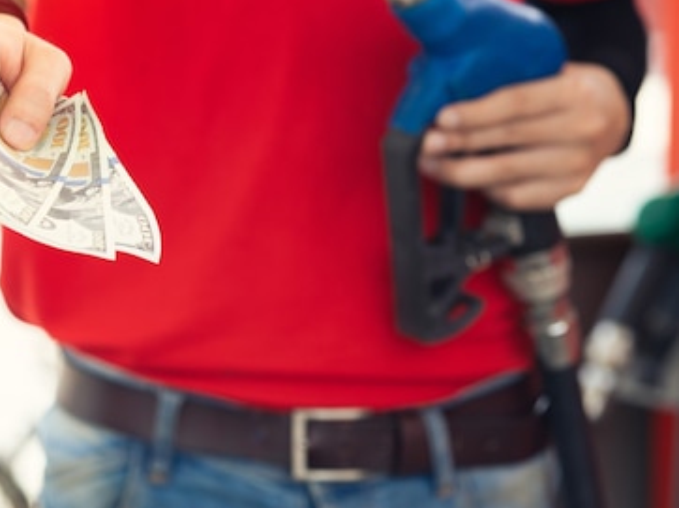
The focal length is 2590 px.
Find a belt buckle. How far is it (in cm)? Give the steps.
Location: (302, 445)
Endpoints: (317, 407), (325, 480)
Size in pixels = √((325 − 317)² + (480 − 407)²) = 73 px
Real size ≈ 5.0 cm
Depth = focal length × real size ÷ size in pixels = 2590 × 5.0 ÷ 73 = 177.4 cm
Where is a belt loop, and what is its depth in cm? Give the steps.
Location: (164, 433)
Endpoints: (156, 482), (169, 390)
Size in pixels = √((169 − 156)² + (482 − 390)²) = 93 px
Real size ≈ 6.4 cm
Depth = focal length × real size ÷ size in pixels = 2590 × 6.4 ÷ 93 = 178.2 cm
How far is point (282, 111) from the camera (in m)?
1.705
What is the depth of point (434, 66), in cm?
174.7
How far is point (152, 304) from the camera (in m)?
1.698
